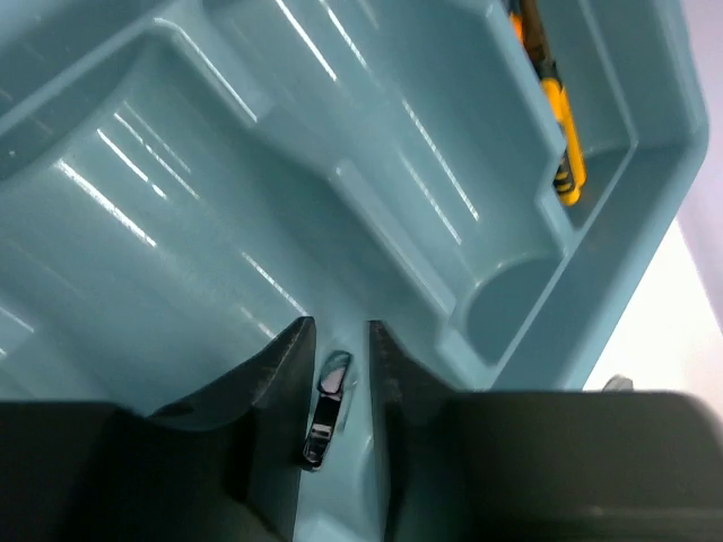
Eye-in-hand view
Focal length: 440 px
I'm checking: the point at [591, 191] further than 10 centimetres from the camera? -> yes
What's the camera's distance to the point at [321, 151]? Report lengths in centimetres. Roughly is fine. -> 17 centimetres
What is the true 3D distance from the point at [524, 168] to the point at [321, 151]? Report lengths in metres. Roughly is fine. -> 0.15 metres
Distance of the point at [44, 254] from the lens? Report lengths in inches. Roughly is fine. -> 7 inches
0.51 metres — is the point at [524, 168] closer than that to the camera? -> yes
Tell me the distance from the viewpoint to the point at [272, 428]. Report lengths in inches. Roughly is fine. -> 3 inches
